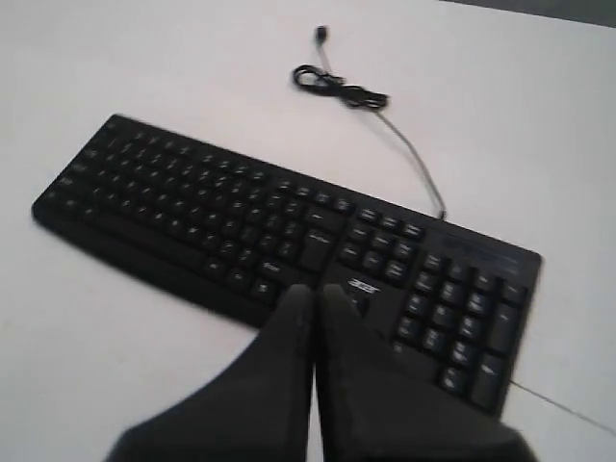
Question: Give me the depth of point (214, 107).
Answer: I'd say 21.0 inches.

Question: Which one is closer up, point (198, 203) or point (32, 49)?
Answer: It looks like point (198, 203) is nearer.

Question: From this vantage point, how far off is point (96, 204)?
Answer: Looks like 17.6 inches.

